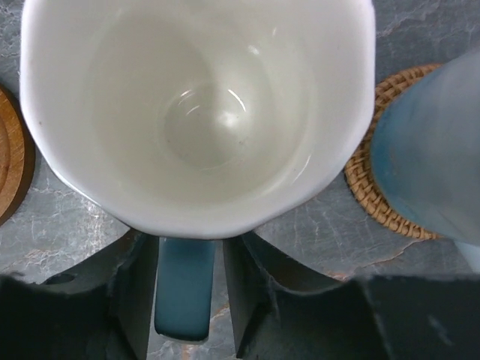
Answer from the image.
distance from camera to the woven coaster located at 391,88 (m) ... 0.18
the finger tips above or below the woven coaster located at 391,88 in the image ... below
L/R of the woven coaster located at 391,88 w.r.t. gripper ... right
